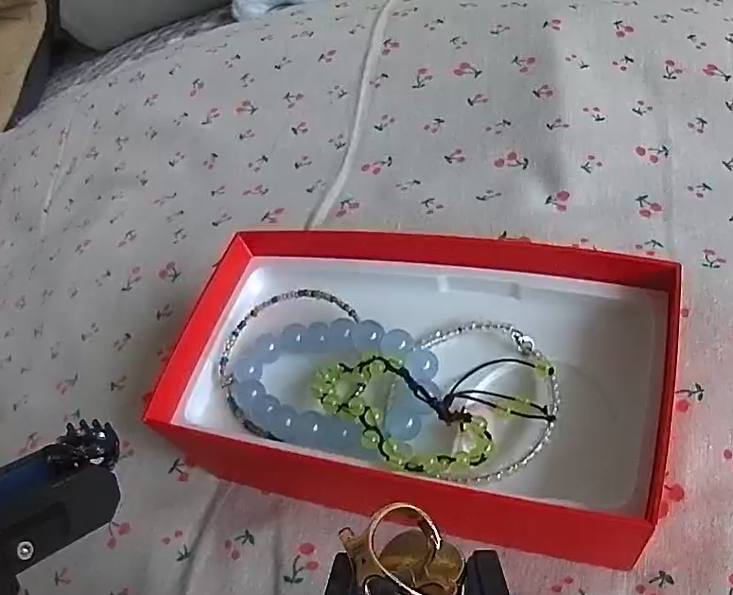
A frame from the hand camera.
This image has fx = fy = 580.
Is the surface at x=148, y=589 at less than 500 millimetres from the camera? yes
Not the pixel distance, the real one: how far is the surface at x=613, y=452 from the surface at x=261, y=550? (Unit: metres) about 0.135 metres
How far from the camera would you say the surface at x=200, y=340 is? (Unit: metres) about 0.226 metres
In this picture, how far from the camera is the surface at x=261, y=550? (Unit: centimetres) about 20.5 centimetres
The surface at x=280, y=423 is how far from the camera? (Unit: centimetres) about 19.6 centimetres
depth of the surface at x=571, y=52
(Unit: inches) about 12.7 inches
